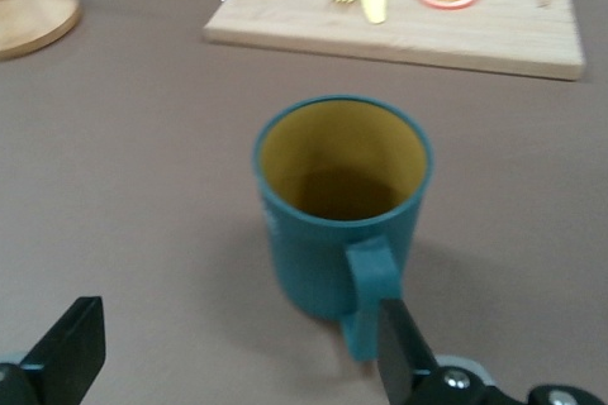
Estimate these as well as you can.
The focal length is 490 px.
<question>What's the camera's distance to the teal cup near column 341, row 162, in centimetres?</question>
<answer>27.6 centimetres</answer>
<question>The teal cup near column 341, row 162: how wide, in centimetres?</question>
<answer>7.1 centimetres</answer>
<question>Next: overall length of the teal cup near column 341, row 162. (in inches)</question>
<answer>4.7 inches</answer>
